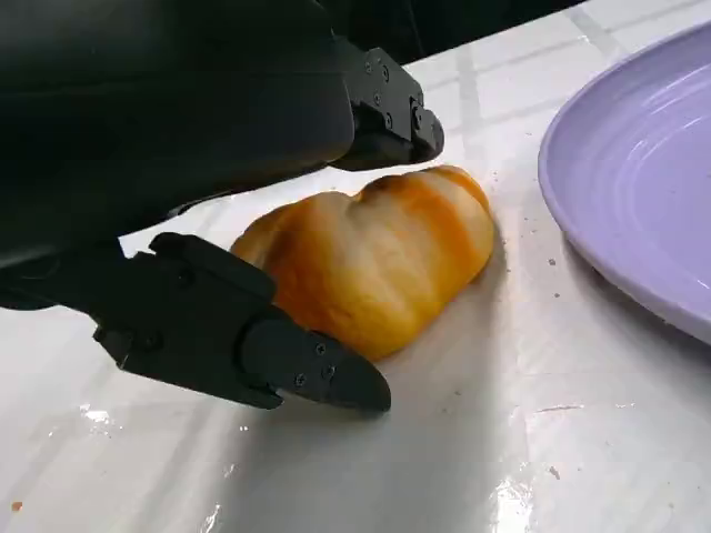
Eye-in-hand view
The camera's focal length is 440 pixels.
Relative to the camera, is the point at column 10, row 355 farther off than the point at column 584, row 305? Yes.
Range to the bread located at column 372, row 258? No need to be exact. Approx. 13 cm.
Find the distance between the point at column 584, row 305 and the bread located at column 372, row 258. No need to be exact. Approx. 7 cm.
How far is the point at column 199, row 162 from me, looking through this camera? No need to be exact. Approx. 7 cm.
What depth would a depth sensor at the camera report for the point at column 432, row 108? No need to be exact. Approx. 31 cm.
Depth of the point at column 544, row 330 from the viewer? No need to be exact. Approx. 13 cm.
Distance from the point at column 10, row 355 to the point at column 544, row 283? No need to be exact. Approx. 29 cm.
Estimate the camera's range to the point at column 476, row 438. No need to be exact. Approx. 12 cm.
